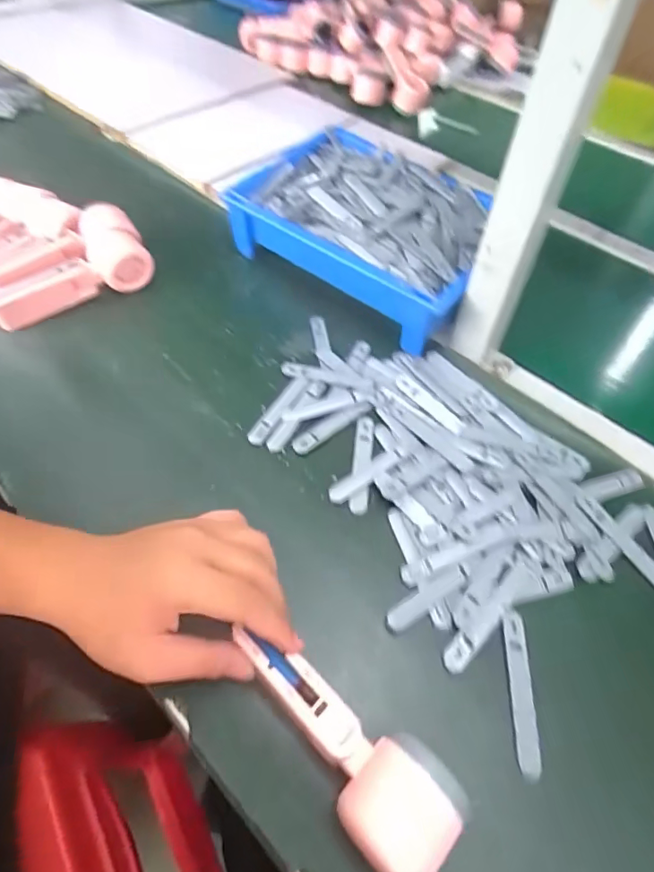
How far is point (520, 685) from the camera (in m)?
0.343
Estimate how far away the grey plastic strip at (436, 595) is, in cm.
37.8
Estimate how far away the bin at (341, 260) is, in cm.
62.4
